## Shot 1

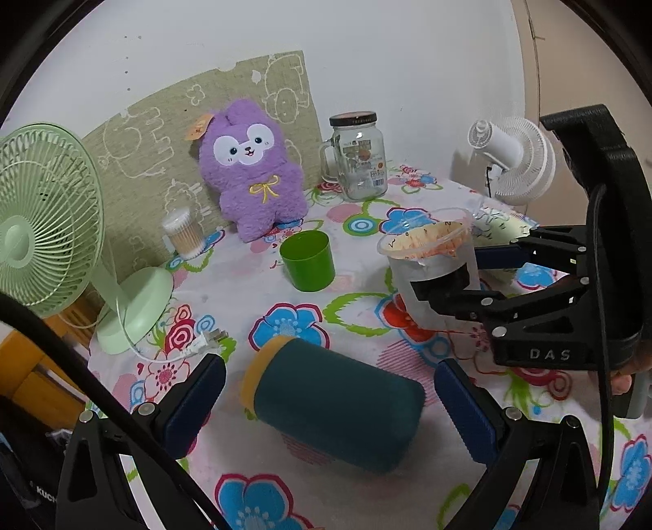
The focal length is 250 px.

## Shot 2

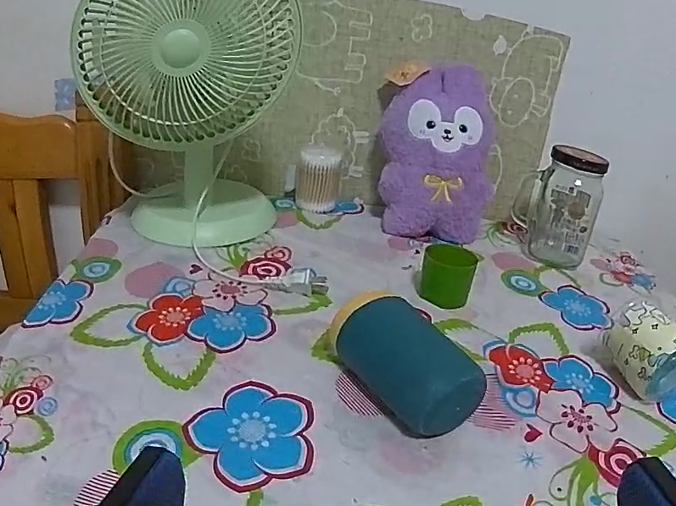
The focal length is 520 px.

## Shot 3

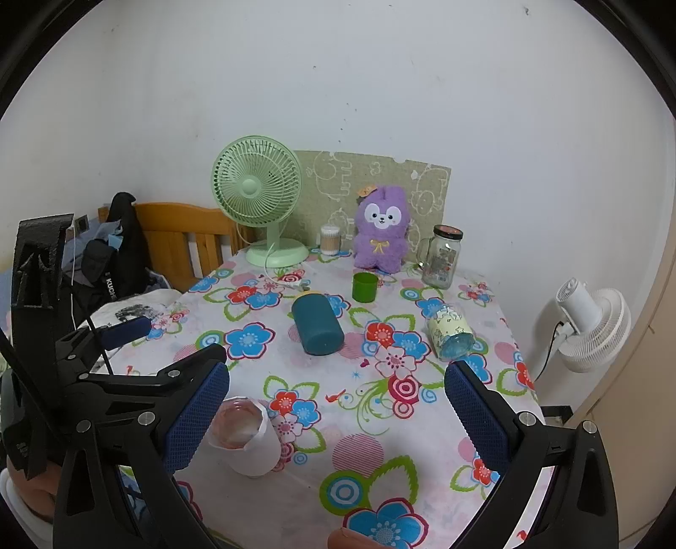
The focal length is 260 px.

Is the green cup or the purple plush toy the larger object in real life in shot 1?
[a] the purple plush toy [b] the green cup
[a]
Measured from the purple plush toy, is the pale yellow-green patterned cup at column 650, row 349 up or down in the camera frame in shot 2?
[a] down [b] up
[a]
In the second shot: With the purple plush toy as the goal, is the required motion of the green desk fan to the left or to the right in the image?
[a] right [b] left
[a]
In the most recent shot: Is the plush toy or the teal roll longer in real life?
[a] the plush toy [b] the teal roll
[a]
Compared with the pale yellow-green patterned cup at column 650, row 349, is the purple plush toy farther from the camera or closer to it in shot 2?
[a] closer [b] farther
[b]
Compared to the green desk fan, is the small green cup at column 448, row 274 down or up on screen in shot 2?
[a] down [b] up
[a]
